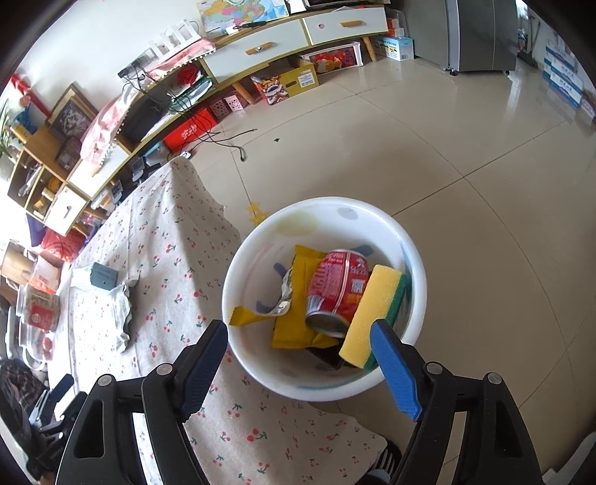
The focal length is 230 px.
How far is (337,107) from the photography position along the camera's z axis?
0.76m

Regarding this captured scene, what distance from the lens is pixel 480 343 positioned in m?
0.36

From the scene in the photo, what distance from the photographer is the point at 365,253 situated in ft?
0.90

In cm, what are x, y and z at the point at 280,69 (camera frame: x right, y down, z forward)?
(-9.4, -95.8, 83.8)

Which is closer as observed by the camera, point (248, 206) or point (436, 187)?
point (436, 187)

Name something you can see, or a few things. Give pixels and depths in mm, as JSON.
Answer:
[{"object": "basin", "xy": [413, 261], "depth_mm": 169}]

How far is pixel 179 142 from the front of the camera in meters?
0.95

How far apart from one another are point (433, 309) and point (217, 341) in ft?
1.52

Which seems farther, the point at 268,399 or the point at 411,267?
the point at 268,399

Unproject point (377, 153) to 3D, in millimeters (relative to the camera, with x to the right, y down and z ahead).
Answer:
(236, -332, 613)

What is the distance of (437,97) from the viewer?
65.3cm

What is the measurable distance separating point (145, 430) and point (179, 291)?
18.3 cm

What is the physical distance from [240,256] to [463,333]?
0.46 metres

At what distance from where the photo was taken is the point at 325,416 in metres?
0.29

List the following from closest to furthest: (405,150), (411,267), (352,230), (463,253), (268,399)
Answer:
(411,267)
(268,399)
(352,230)
(463,253)
(405,150)

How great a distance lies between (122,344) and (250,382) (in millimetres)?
183

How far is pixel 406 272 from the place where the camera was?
18.3 cm

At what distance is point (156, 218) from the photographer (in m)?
0.29
